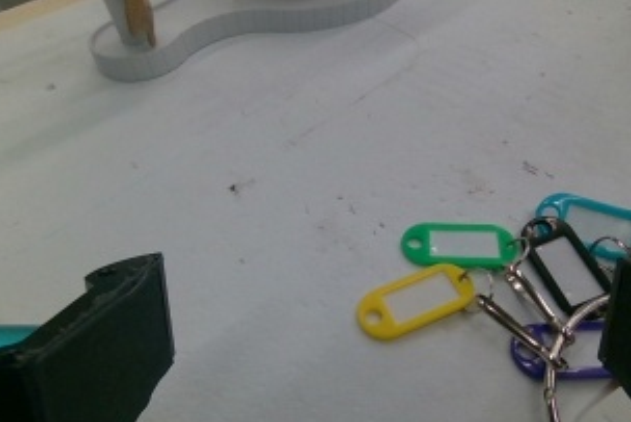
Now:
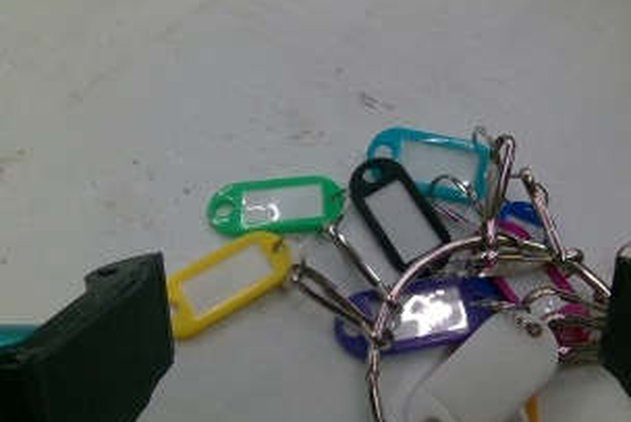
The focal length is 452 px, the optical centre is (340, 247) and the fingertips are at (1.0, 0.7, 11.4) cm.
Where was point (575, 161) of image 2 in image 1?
out of view
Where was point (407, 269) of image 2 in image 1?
[576, 310]
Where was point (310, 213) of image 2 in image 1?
[488, 254]
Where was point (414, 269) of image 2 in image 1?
[583, 310]
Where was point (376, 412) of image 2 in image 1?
out of view
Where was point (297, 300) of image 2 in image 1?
[478, 323]
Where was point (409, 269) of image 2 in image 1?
[579, 310]
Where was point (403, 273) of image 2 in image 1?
[572, 313]
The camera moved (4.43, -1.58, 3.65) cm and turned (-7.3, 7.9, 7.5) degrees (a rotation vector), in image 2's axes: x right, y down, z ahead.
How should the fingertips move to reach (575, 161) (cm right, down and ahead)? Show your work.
In image 1: out of view, so can't triangulate
Estimated depth: about 17.6 cm
Right of the camera = (x - centre x) * depth / focal length = (575 - 340) * 17.6 / 452 = 9.2 cm
Down from the camera = (y - centre y) * depth / focal length = (161 - 247) * 17.6 / 452 = -3.3 cm
Offset = (right, down, depth) - fingertips = (9.2, -3.3, 17.6) - (1.0, 0.7, 11.4) = (8.2, -4.0, 6.2) cm
Between the fingers? no
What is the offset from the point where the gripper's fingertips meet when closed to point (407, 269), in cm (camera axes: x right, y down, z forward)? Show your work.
In image 1: (576, 310)
Lens distortion: small
Corrected for the turn = (576, 310) rotated by (7.3, -7.9, -7.5) degrees = (503, 225)
Disparity in x = 503 - 407 = 96 px
Pixels from centre = 503 - 340 = 163 px
Depth = (focal length * move right - pixels from centre * move ahead) / disparity = (452 * 4.43 - 163 * 3.65) / 96 = (2002.36 - 594.95) / 96 = 1407.41 / 96 = 14.7 cm
Right of the camera = (x - centre x) * depth / focal length = (407 - 340) * 14.7 / 452 = 2.2 cm
Down from the camera = (y - centre y) * depth / focal length = (269 - 247) * 14.7 / 452 = 0.7 cm
Offset = (right, down, depth) - fingertips = (2.2, 0.7, 14.7) - (1.0, 0.7, 11.4) = (1.2, 0.0, 3.3) cm
Between the fingers? no
